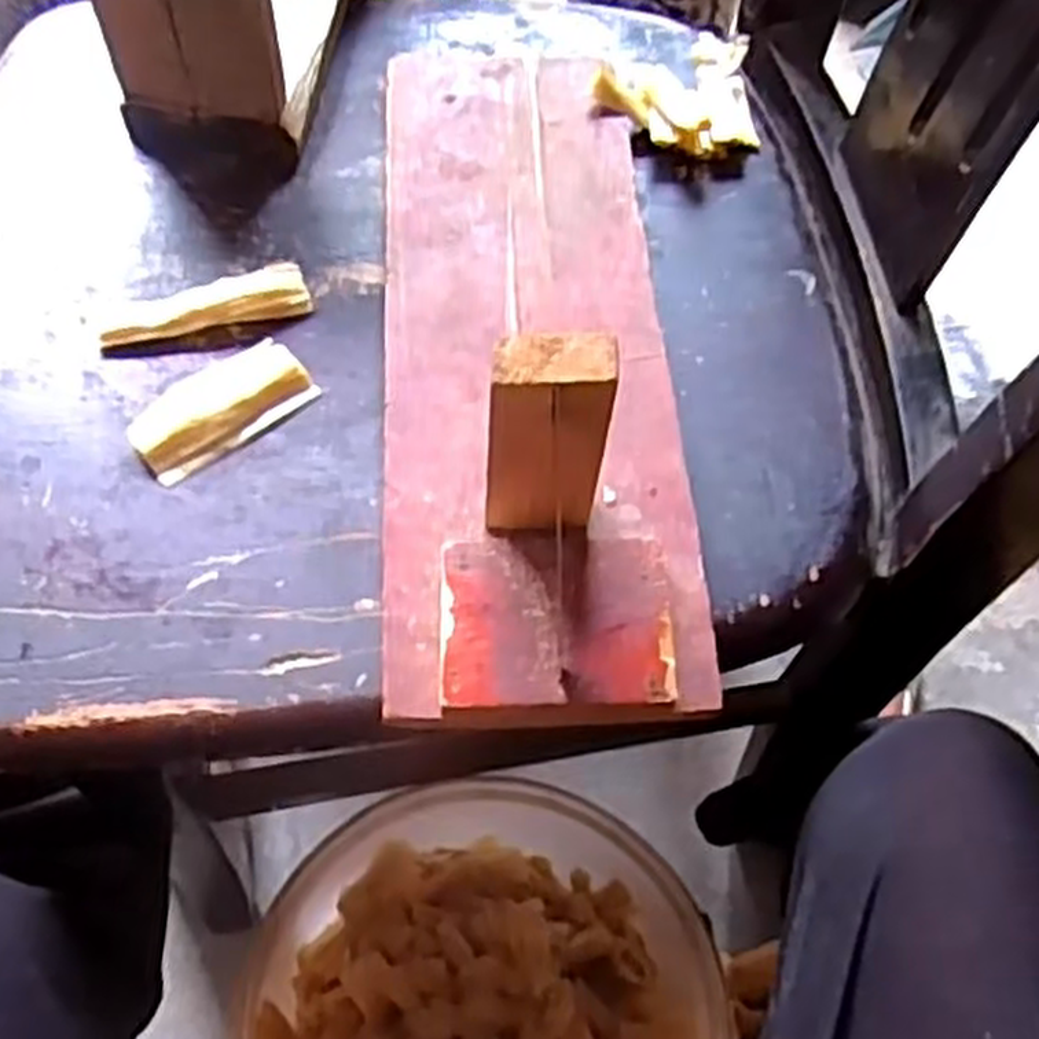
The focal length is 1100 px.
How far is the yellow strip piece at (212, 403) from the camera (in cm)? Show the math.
Edge pixels: (139, 459), (297, 358)
True size ≈ 7.7 cm
Size in pixels = √((297 - 139)² + (459 - 358)²) = 188 px
Distance = focal length × true size / size in pixels = 1100 × 7.7 / 188 = 45.1 cm
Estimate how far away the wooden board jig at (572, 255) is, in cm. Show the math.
Edge pixels: (547, 59), (547, 727)
True size ≈ 26.3 cm
Size in pixels = 727 - 59 = 668 px
Distance = focal length × true size / size in pixels = 1100 × 26.3 / 668 = 43.3 cm
